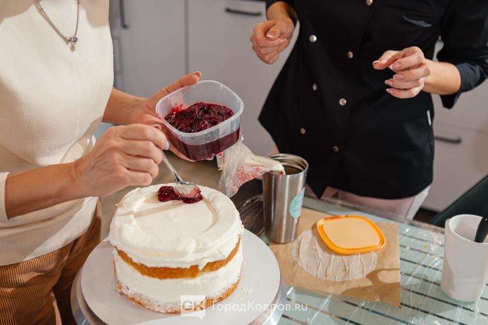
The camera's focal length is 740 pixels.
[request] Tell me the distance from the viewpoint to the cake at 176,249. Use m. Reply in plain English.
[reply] It's roughly 0.929m from the lens.
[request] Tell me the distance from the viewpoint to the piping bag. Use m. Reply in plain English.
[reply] It's roughly 1.123m from the lens.
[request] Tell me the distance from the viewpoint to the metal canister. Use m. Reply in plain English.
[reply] It's roughly 1.136m from the lens.
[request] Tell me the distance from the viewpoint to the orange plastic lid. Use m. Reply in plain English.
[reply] It's roughly 1.169m from the lens.
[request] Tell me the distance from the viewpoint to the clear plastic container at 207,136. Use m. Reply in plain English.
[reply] It's roughly 1.016m from the lens.
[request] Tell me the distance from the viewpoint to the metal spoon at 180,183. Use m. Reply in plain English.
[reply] It's roughly 1.030m from the lens.
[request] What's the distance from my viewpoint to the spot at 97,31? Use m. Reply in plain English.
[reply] 1.054m or so.
